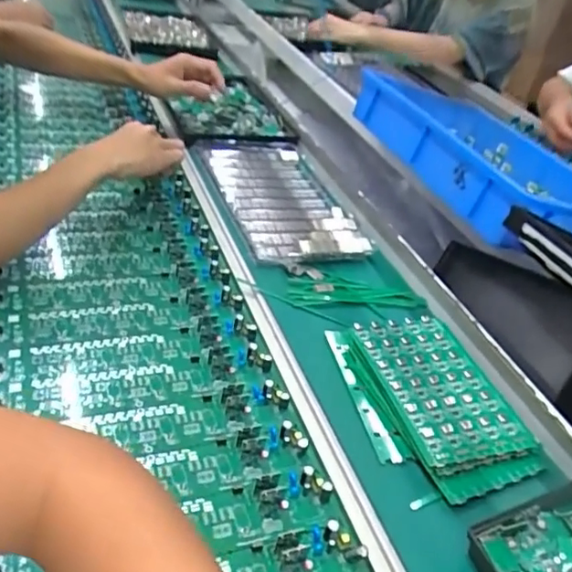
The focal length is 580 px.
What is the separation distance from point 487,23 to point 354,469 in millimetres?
1253

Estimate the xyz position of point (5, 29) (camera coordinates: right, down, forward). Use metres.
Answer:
(-0.445, -0.406, 0.914)

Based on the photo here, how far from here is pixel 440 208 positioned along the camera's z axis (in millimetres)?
788

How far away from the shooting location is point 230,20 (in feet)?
6.883

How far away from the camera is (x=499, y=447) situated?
49.5 centimetres

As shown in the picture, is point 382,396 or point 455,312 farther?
point 455,312

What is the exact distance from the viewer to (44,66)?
1003mm

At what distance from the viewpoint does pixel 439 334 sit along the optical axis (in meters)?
0.598

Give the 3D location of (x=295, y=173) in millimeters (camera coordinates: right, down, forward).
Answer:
(15, -172, 877)

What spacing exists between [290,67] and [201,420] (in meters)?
1.212

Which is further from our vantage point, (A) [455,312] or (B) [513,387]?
(A) [455,312]

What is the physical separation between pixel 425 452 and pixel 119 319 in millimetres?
322

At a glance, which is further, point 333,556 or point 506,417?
point 506,417

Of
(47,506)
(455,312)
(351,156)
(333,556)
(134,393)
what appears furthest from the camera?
(351,156)

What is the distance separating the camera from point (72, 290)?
24.05 inches

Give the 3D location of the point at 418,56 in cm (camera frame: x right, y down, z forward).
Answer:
(36.4, -62.9, 158.0)

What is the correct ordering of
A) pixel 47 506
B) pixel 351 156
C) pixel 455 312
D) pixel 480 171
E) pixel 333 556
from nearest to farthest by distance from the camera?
1. pixel 47 506
2. pixel 333 556
3. pixel 455 312
4. pixel 480 171
5. pixel 351 156

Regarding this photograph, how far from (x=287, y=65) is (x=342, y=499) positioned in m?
1.290

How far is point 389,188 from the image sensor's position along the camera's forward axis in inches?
47.22

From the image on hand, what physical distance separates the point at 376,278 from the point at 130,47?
3.262 ft

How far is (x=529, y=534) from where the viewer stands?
420 mm

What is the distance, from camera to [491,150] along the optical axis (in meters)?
1.036

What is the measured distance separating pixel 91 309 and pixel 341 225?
337 mm
